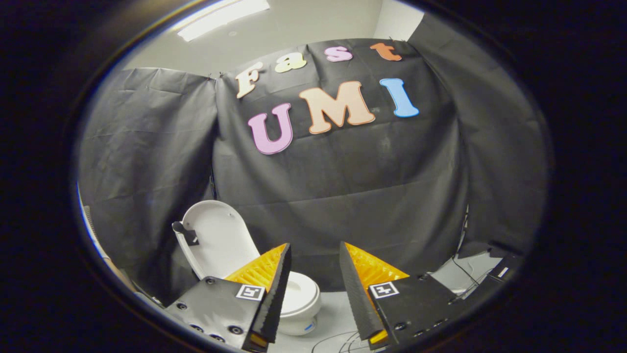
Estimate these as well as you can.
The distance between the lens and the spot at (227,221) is 0.669 m.
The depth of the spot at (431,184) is 0.708 m.
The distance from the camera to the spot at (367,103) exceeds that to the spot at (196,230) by 0.217 m.
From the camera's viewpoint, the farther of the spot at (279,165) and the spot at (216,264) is the spot at (279,165).
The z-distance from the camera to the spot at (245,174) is 0.922 m.
